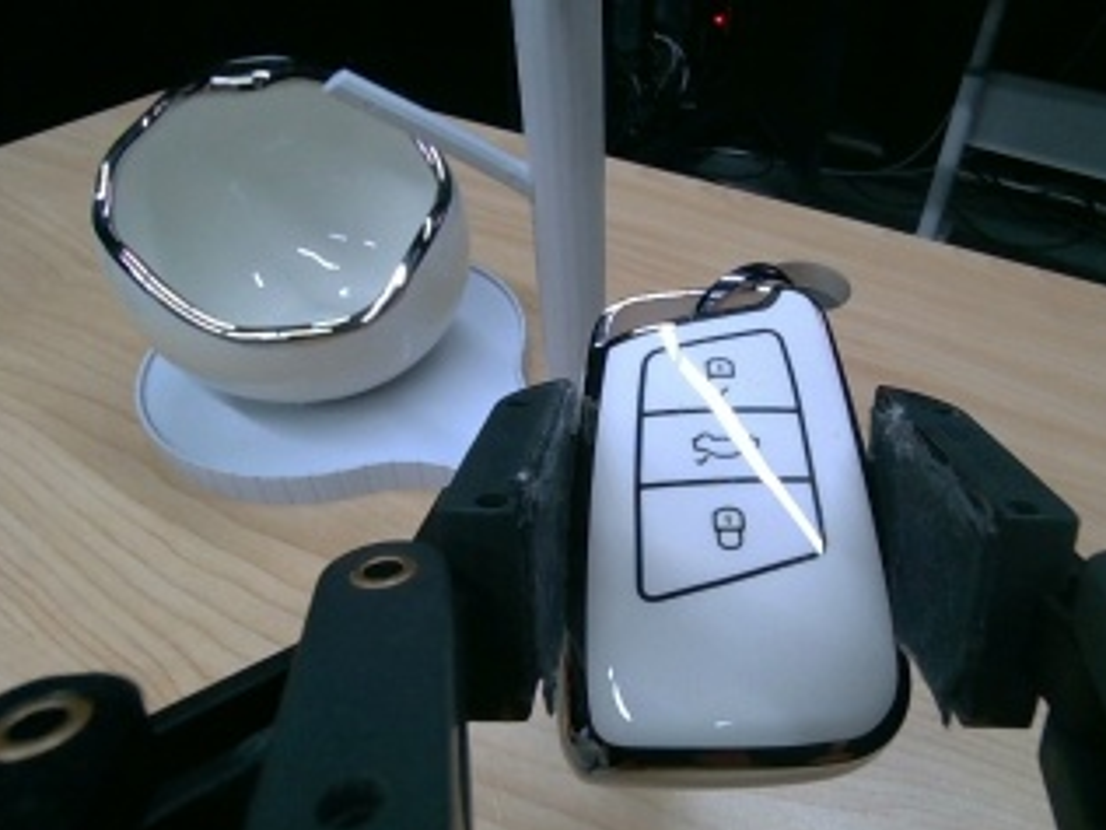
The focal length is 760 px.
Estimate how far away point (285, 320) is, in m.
0.33
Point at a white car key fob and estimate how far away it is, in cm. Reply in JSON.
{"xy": [736, 670], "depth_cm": 7.4}
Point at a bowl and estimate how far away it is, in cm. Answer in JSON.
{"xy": [281, 236], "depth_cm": 33.4}
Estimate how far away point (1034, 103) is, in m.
1.45
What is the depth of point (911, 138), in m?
2.01
